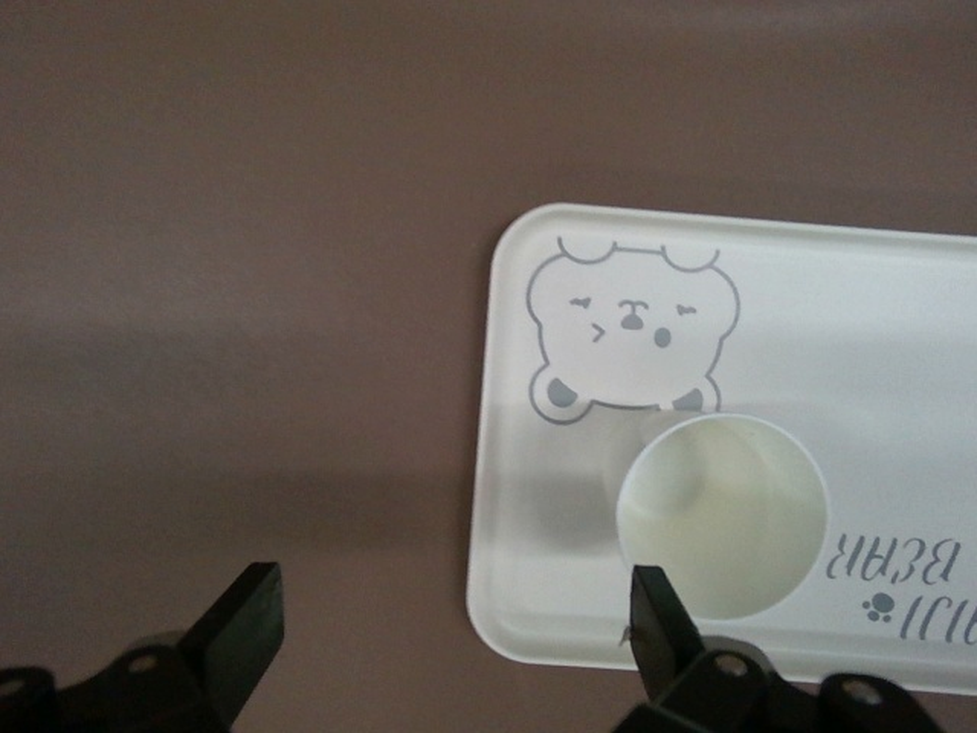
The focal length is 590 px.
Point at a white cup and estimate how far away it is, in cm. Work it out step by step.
Location: (721, 503)
Opposite edges: (715, 414), (715, 619)
Span in pixels = 619 − 414 = 205 px
Physical span ≈ 9.4 cm
Depth = focal length × physical span ÷ span in pixels = 590 × 9.4 ÷ 205 = 27.1 cm
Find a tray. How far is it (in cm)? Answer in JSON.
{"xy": [826, 332], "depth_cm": 28.9}
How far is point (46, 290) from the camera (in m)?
0.29
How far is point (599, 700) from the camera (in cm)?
30.1
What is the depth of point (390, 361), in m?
0.29
